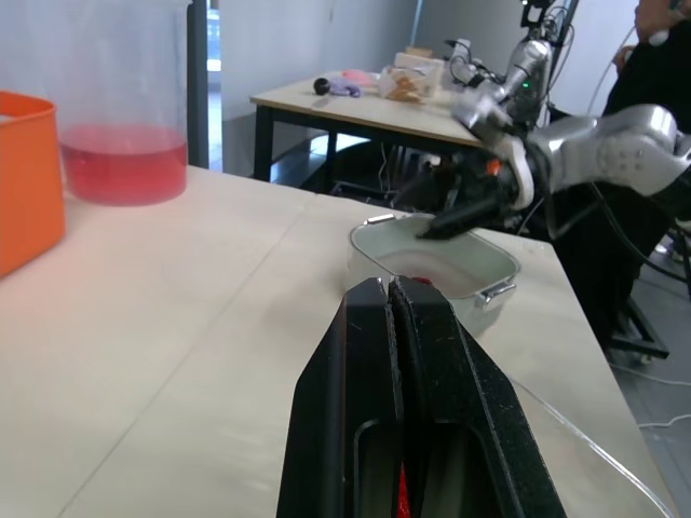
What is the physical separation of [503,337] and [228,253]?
12.82 inches

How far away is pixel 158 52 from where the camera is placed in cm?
53.4

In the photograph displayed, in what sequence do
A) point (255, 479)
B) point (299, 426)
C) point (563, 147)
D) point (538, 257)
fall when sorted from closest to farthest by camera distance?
point (299, 426)
point (255, 479)
point (563, 147)
point (538, 257)

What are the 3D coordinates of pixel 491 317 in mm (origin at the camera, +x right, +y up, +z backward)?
(146, -61, -430)

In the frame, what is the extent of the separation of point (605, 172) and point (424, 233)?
0.552ft

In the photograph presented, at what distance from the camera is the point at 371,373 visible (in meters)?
0.062

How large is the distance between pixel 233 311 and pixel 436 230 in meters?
0.211

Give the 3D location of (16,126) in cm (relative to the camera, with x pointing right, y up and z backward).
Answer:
(-29.7, 11.8, -37.8)

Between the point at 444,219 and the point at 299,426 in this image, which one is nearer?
the point at 299,426

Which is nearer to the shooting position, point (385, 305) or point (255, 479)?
point (385, 305)

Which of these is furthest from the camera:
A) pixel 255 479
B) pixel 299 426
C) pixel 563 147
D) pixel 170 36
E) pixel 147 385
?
pixel 170 36

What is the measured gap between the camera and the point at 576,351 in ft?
1.439

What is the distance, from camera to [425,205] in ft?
1.398

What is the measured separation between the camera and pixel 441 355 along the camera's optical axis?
2.55 inches

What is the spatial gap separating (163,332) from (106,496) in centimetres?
15.0

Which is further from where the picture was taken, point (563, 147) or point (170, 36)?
point (170, 36)

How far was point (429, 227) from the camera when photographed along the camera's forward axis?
38.5 cm

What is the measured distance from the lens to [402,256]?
1.615 feet

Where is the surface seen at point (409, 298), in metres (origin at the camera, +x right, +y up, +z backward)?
(0.011, -0.007, -0.077)

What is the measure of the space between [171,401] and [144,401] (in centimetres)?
1.9

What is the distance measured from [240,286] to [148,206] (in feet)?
0.789

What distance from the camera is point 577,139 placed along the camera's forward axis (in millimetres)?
381

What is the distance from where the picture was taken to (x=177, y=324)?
0.391m
